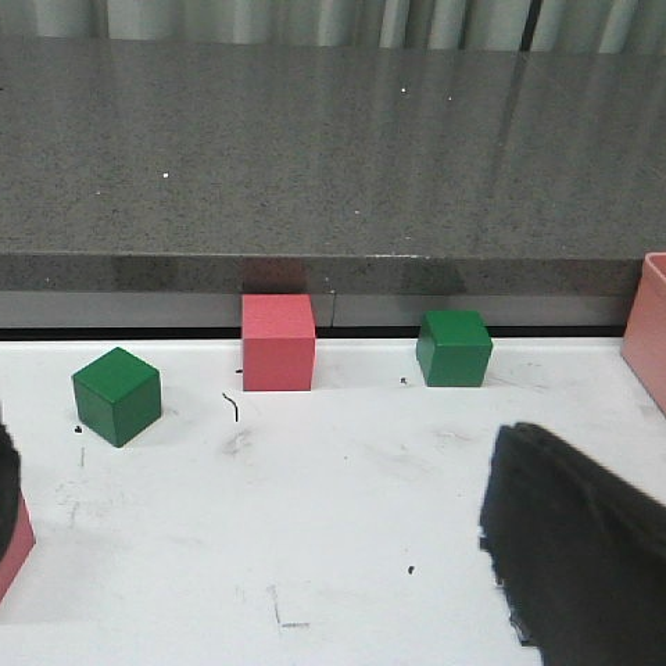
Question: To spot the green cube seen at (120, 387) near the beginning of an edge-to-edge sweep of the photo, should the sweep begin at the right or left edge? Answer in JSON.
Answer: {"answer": "left"}

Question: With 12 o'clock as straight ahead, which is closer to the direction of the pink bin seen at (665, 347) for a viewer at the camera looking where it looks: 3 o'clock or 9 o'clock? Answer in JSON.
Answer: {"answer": "3 o'clock"}

